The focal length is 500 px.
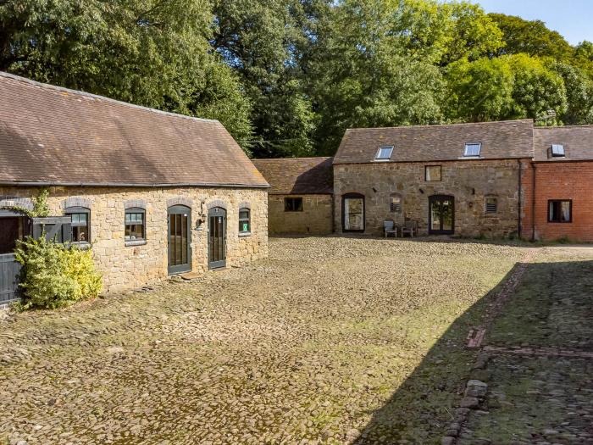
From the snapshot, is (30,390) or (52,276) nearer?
(30,390)

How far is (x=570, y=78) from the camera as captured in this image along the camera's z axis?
44.4 meters

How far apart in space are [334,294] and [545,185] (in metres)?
18.0

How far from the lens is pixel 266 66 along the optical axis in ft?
139

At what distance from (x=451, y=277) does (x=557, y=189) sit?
46.0ft

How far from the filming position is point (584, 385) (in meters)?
6.89

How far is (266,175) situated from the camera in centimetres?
3397

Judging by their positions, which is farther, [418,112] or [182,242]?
[418,112]

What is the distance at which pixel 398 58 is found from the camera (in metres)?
36.7

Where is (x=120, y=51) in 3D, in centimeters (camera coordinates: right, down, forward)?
(-854, -832, 2452)

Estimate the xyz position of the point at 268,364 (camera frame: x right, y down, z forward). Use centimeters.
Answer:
(-46, 237, 845)

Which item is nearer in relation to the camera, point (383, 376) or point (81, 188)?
point (383, 376)

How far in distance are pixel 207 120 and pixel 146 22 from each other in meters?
6.87

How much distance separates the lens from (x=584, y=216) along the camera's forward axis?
2633 cm

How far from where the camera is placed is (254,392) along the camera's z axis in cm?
725

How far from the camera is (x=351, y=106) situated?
125ft

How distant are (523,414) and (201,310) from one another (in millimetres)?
8166

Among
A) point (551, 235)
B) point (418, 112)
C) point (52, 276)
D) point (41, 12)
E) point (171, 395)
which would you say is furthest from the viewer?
point (418, 112)

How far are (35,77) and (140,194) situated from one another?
1434 centimetres

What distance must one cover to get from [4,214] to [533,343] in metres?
11.9

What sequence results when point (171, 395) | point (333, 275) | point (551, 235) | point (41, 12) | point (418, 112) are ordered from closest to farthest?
point (171, 395)
point (333, 275)
point (41, 12)
point (551, 235)
point (418, 112)

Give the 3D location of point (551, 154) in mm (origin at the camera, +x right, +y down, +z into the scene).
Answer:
(13571, -3601, 26797)

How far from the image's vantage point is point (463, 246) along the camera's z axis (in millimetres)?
24297
